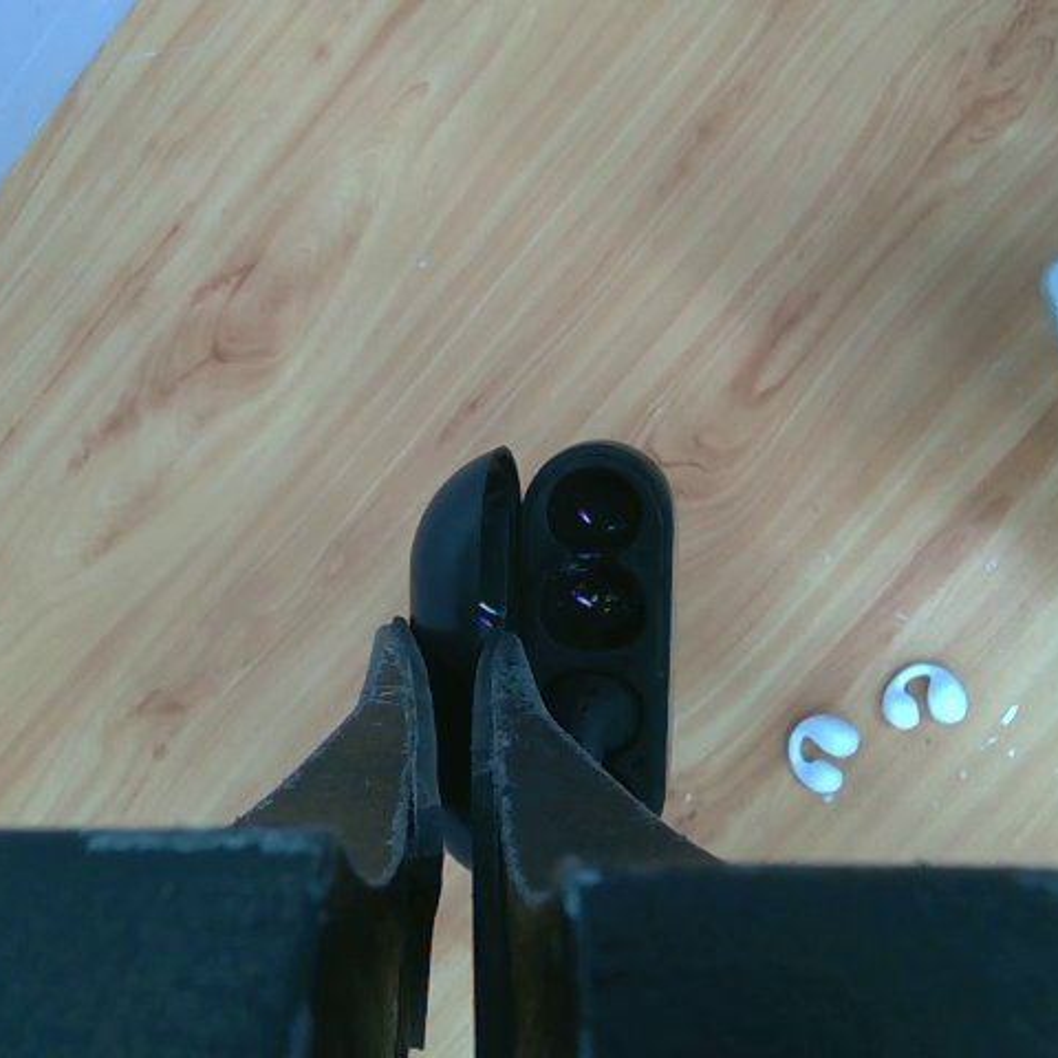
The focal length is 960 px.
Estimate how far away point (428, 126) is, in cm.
41.3
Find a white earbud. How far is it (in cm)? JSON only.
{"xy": [832, 732], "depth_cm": 34.8}
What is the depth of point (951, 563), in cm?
35.0
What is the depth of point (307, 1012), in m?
0.03
